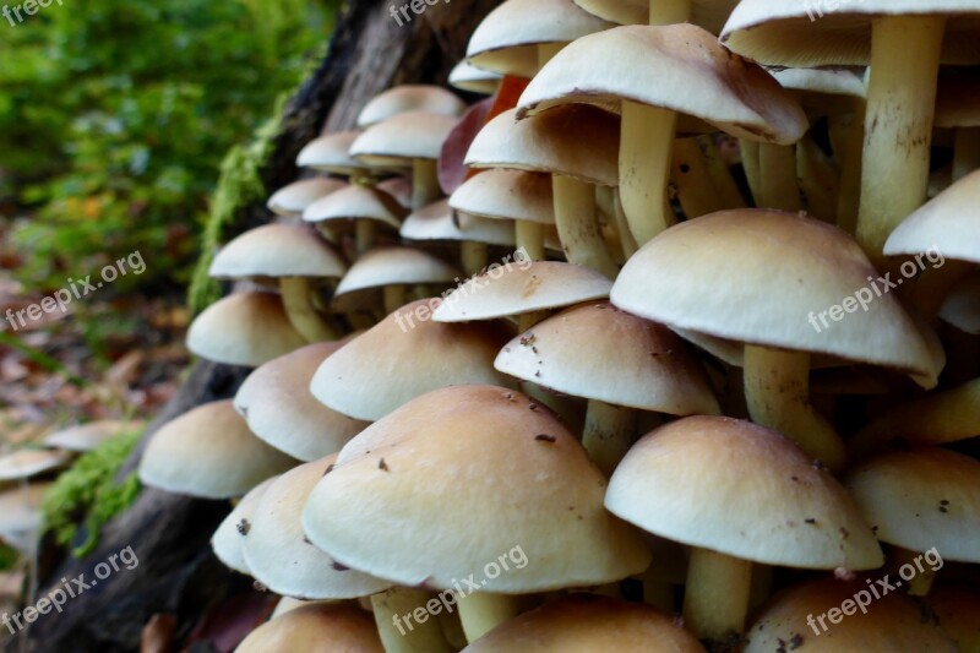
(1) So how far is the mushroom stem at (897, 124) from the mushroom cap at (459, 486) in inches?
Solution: I'd say 3.9 inches.
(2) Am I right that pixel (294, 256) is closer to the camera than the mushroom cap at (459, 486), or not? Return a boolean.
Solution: false
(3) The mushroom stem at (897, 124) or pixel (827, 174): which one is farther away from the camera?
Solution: I'd go with pixel (827, 174).
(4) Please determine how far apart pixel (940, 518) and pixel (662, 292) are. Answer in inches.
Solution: The distance is about 2.3 inches.
